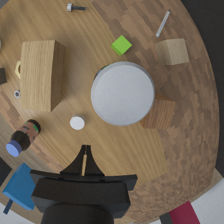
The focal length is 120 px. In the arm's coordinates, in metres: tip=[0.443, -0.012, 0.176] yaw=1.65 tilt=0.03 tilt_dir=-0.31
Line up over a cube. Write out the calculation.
Cube: at (159, 113)
Going straight down, the gripper lands at: (90, 114)
Offset right in the image ≈ 0.122 m
Offset up in the image ≈ 0.027 m
Image right, in the arm's axes = (cos(yaw), sin(yaw)) = (cos(1.65), sin(1.65)) = (-0.079, 0.997)
Image up, in the arm's axes = (-sin(yaw), cos(yaw)) = (-0.997, -0.079)
Move = offset right * image right + offset up * image up = 0.122 * (-0.079, 0.997) + 0.027 * (-0.997, -0.079) = (-0.037, 0.120) m
Target = tip + move = (0.443, -0.012) + (-0.037, 0.120) = (0.406, 0.108) m
Length of the move = sqrt((-0.037)^2 + 0.120^2) = 0.126 m
Lined up already (within 0.02 m)? 0.126 >= 0.02, so no
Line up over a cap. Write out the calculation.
Cap: at (77, 121)
Going straight down, the gripper lands at: (90, 114)
Offset right in the image ≈ -0.026 m
Offset up in the image ≈ -0.008 m
Image right, in the arm's axes = (cos(yaw), sin(yaw)) = (cos(1.65), sin(1.65)) = (-0.079, 0.997)
Image up, in the arm's axes = (-sin(yaw), cos(yaw)) = (-0.997, -0.079)
Move = offset right * image right + offset up * image up = -0.026 * (-0.079, 0.997) + (-0.008) * (-0.997, -0.079) = (0.010, -0.025) m
Target = tip + move = (0.443, -0.012) + (0.010, -0.025) = (0.453, -0.037) m
Length of the move = sqrt(0.010^2 + (-0.025)^2) = 0.027 m
Lined up already (within 0.02 m)? 0.027 >= 0.02, so no
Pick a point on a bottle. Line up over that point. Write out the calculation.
Bottle: at (23, 137)
Going straight down, the gripper lands at: (90, 114)
Offset right in the image ≈ -0.126 m
Offset up in the image ≈ -0.025 m
Image right, in the arm's axes = (cos(yaw), sin(yaw)) = (cos(1.65), sin(1.65)) = (-0.079, 0.997)
Image up, in the arm's axes = (-sin(yaw), cos(yaw)) = (-0.997, -0.079)
Move = offset right * image right + offset up * image up = -0.126 * (-0.079, 0.997) + (-0.025) * (-0.997, -0.079) = (0.035, -0.124) m
Target = tip + move = (0.443, -0.012) + (0.035, -0.124) = (0.478, -0.136) m
Length of the move = sqrt(0.035^2 + (-0.124)^2) = 0.129 m
Lined up already (within 0.02 m)? 0.129 >= 0.02, so no
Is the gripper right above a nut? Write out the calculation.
Nut: at (16, 94)
Going straight down, the gripper lands at: (90, 114)
Offset right in the image ≈ -0.172 m
Offset up in the image ≈ 0.045 m
Image right, in the arm's axes = (cos(yaw), sin(yaw)) = (cos(1.65), sin(1.65)) = (-0.079, 0.997)
Image up, in the arm's axes = (-sin(yaw), cos(yaw)) = (-0.997, -0.079)
Move = offset right * image right + offset up * image up = -0.172 * (-0.079, 0.997) + 0.045 * (-0.997, -0.079) = (-0.031, -0.175) m
Target = tip + move = (0.443, -0.012) + (-0.031, -0.175) = (0.412, -0.187) m
Length of the move = sqrt((-0.031)^2 + (-0.175)^2) = 0.178 m
Lined up (within 0.02 m)? 0.178 >= 0.02, so no
